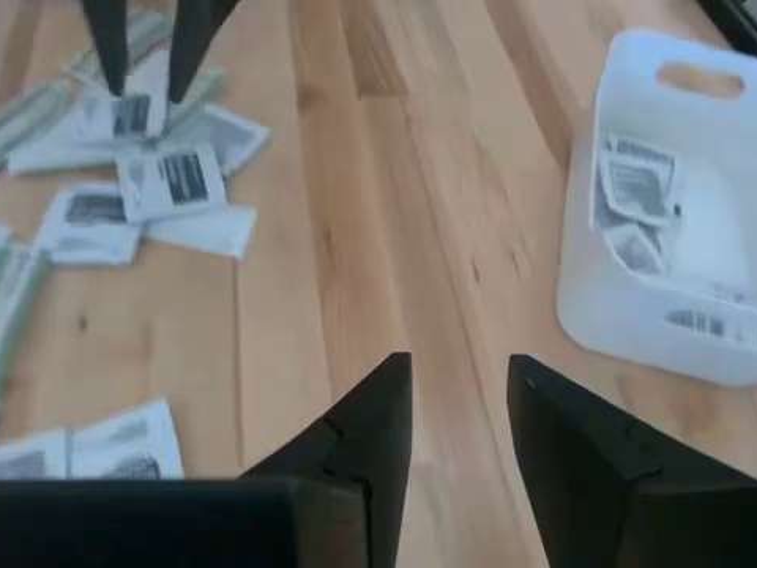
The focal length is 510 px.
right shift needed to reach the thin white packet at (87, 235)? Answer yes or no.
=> no
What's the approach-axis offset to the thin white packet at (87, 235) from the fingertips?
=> 17.8 cm
